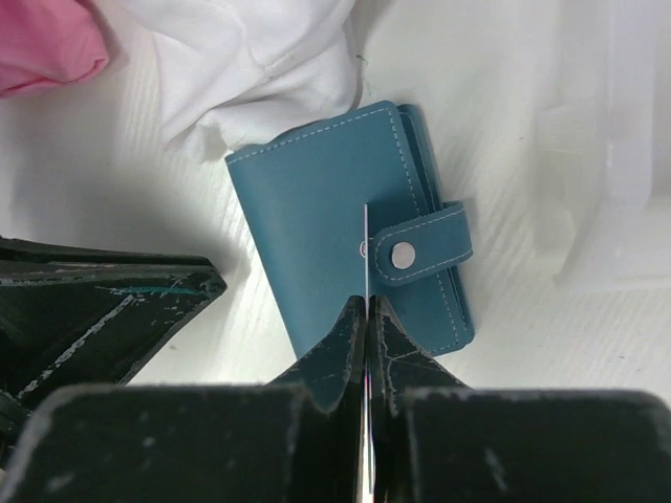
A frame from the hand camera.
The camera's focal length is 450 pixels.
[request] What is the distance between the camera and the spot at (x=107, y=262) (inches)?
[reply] 7.3 in
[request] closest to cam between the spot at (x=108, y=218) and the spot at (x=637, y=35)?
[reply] The spot at (x=637, y=35)
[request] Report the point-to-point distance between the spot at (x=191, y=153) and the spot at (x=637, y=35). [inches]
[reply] 6.6 in
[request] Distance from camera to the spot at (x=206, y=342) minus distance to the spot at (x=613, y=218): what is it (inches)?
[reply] 4.7 in
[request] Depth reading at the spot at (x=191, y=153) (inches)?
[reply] 7.9 in
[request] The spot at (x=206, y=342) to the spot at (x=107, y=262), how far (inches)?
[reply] 2.5 in
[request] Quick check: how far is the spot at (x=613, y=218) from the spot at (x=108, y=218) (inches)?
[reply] 8.3 in
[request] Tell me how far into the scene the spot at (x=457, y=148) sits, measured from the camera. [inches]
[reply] 7.0 in
